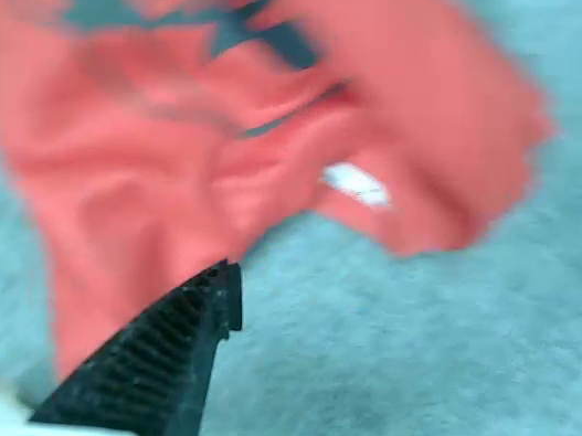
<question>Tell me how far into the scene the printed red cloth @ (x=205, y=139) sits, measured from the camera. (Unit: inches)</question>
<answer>8.7in</answer>
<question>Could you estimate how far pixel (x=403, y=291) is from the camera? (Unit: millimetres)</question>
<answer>263mm</answer>
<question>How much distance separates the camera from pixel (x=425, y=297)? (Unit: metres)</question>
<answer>0.265m</answer>
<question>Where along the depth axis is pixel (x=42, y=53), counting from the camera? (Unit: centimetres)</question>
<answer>20.0cm</answer>
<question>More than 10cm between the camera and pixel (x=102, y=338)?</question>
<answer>Yes</answer>
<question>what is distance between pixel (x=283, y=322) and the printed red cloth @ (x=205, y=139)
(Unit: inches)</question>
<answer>4.2in</answer>
